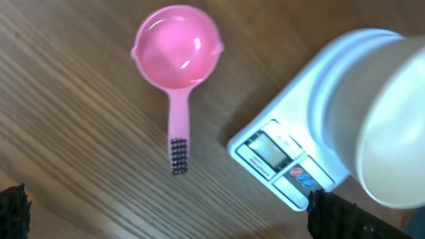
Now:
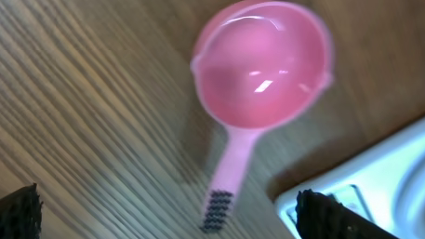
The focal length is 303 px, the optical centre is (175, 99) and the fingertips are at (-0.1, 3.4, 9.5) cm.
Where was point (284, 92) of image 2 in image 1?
[200, 61]
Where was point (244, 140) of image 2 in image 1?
[181, 97]
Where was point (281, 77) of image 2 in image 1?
[197, 52]
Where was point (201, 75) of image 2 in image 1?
[139, 59]
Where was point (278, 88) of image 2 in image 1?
[196, 59]
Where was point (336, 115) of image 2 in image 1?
[248, 74]
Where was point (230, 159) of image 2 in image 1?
[175, 113]
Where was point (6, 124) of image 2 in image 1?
[23, 124]
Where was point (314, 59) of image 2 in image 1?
[210, 36]
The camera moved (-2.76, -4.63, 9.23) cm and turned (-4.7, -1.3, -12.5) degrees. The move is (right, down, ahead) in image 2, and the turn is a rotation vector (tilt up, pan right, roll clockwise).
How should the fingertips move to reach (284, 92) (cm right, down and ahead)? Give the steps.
Same point in image 1: (200, 61)
Lens distortion: small
With the camera's turn undone = (200, 61) rotated by (4.7, 1.3, 12.5) degrees = (218, 43)
Disparity in x = 218 - 284 = -66 px
Pixels from centre = 218 - 175 = 43 px
Depth = (focal length * move right - pixels from centre * move ahead) / disparity = (303 * (-2.76) - 43 * 9.23) / (-66) = (-836.28 - 396.89) / (-66) = -1233.17 / (-66) = 18.7 cm
Right of the camera = (x - centre x) * depth / focal length = (284 - 175) * 18.7 / 303 = 6.7 cm
Down from the camera = (y - centre y) * depth / focal length = (92 - 99) * 18.7 / 303 = -0.4 cm
Offset = (right, down, depth) - fingertips = (6.7, -0.4, 18.7) - (-0.1, 3.4, 9.5) = (6.8, -3.8, 9.2) cm
Would closing now pinch that exact spot? no
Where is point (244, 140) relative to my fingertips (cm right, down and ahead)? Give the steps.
Same point in image 1: (181, 97)
Lens distortion: small
With the camera's turn undone = (181, 97) rotated by (4.7, 1.3, 12.5) degrees = (191, 74)
Disparity in y = 74 - 140 = -66 px
Pixels from centre = 74 - 99 = -25 px
Depth = (focal length * move down - pixels from centre * move ahead) / disparity = (303 * (-4.63) - (-25) * 9.23) / (-66) = (-1402.89 - (-230.75)) / (-66) = -1172.14 / (-66) = 17.8 cm
Right of the camera = (x - centre x) * depth / focal length = (244 - 175) * 17.8 / 303 = 4.1 cm
Down from the camera = (y - centre y) * depth / focal length = (140 - 99) * 17.8 / 303 = 2.4 cm
Offset = (right, down, depth) - fingertips = (4.1, 2.4, 17.8) - (-0.1, 3.4, 9.5) = (4.2, -1.0, 8.3) cm
Would closing now pinch that exact spot? no
